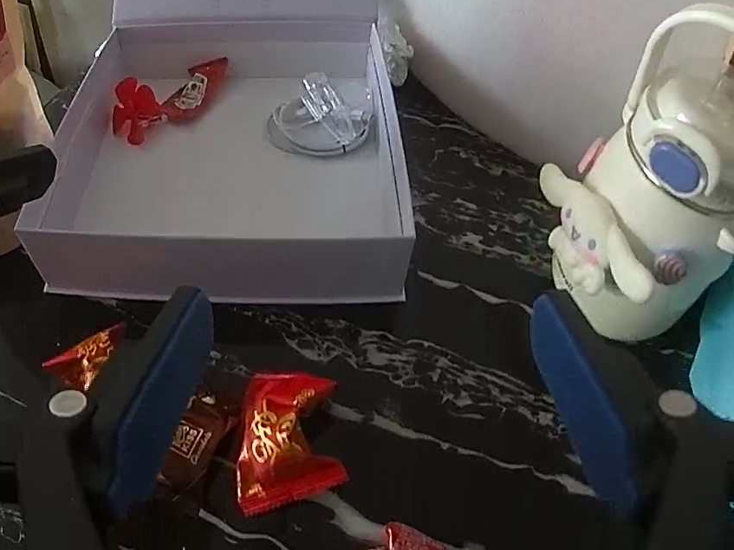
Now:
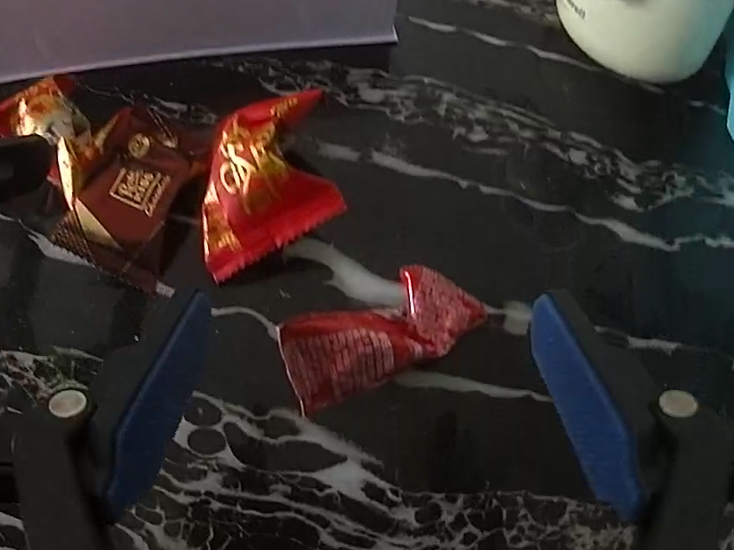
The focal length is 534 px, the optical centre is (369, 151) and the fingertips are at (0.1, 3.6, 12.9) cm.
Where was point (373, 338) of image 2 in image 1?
out of view
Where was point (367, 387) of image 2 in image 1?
out of view
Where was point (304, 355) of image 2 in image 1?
out of view
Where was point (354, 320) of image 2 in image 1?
out of view
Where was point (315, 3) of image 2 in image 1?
[335, 276]
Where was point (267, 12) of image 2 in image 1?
[293, 279]
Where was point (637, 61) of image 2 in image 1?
[613, 328]
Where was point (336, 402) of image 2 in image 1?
out of view
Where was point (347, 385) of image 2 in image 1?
out of view
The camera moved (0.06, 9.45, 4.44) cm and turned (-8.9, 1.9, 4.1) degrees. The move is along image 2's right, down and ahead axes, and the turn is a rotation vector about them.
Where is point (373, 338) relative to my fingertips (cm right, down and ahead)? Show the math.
Same point in image 1: out of view, so can't triangulate
Estimated depth ≈ 15.3 cm
Right of the camera ≈ 0.1 cm
Down from the camera ≈ 5.6 cm
Offset = (right, down, depth) − fingertips = (0.1, 5.6, 15.3) − (0.1, 3.6, 12.9) = (0.0, 2.0, 2.4) cm
Would the fingertips close on that exact spot? no
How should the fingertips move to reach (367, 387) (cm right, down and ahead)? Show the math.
Same point in image 1: out of view, so can't triangulate
Estimated depth ≈ 15.9 cm
Right of the camera ≈ -0.1 cm
Down from the camera ≈ 7.5 cm
Offset = (right, down, depth) − fingertips = (-0.1, 7.5, 15.9) − (0.1, 3.6, 12.9) = (-0.2, 3.9, 3.0) cm
Would the fingertips close on that exact spot? no
